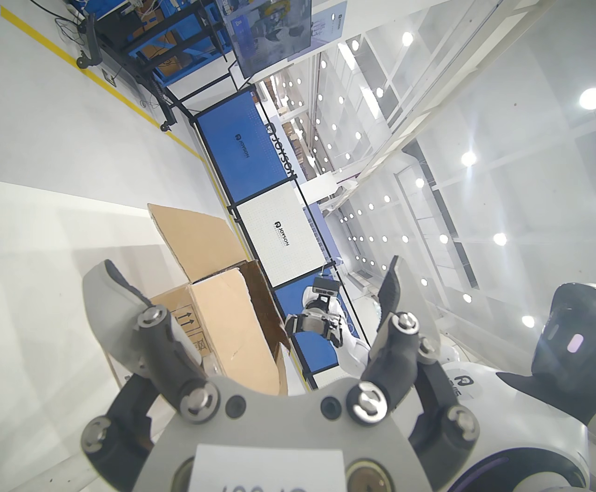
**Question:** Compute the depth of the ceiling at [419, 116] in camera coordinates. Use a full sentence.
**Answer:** The ceiling at [419, 116] is at a depth of 4.058 meters.

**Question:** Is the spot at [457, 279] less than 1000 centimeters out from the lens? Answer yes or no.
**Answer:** yes

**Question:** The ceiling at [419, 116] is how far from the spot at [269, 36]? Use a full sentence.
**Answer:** The distance from the spot at [269, 36] to the ceiling at [419, 116] is 3.415 meters.

